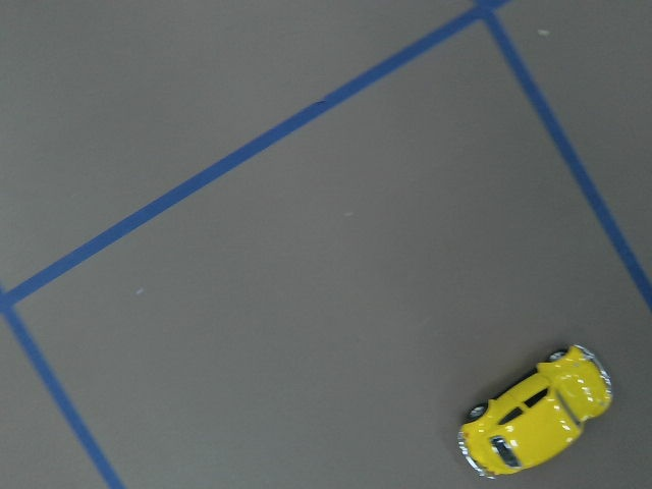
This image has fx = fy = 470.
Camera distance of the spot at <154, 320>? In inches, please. 13.6 inches
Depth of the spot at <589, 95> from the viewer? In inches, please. 13.6 inches
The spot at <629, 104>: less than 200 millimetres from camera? no
